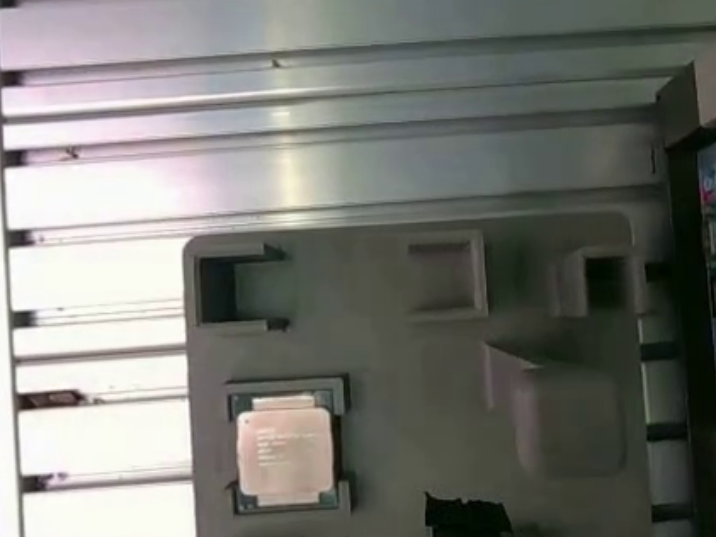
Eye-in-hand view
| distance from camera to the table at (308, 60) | 339 mm |
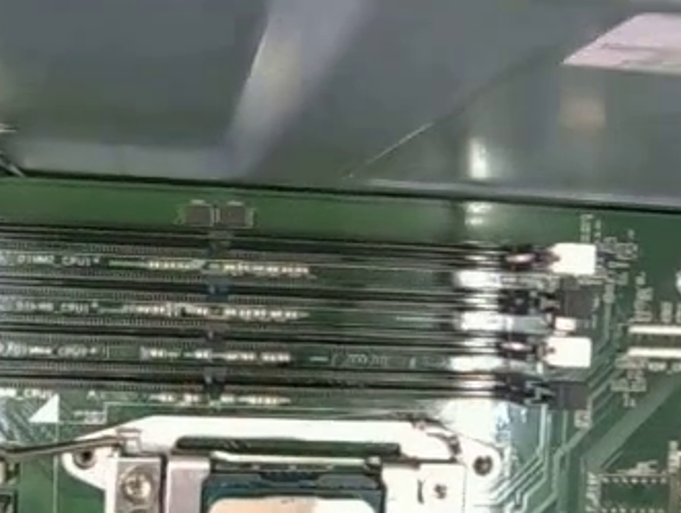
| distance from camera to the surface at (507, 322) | 199 mm |
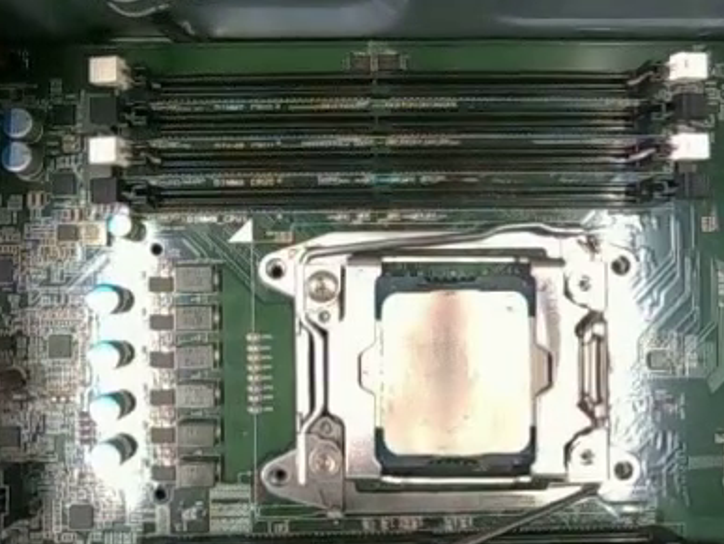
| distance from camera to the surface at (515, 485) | 201 mm |
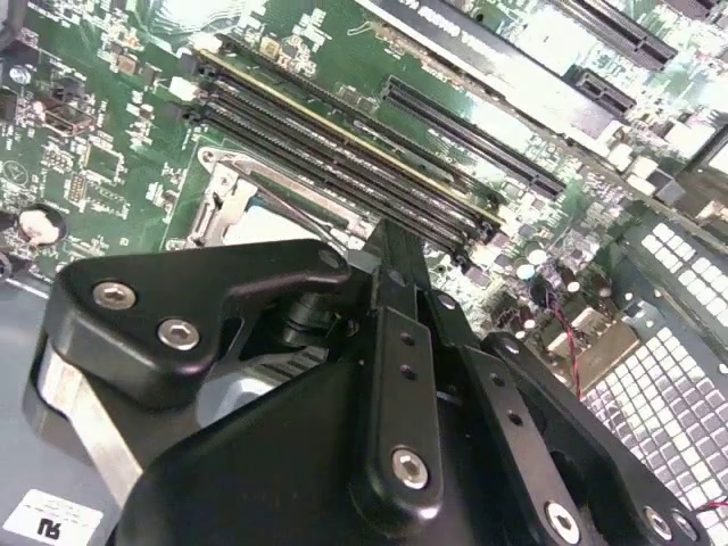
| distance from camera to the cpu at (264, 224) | 222 mm |
